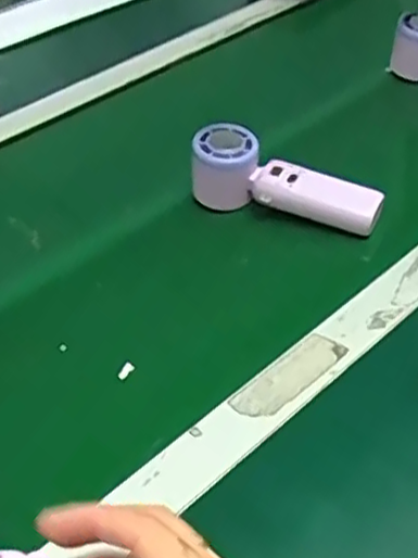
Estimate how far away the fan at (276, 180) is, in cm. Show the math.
Opposite edges: (191, 161), (384, 195)
Real size ≈ 16.6 cm
Size in the image = √((384 - 191)² + (195 - 161)²) = 196 px
Focal length ≈ 750 px
Distance = focal length · real size / size in the image = 750 · 16.6 / 196 = 63.5 cm
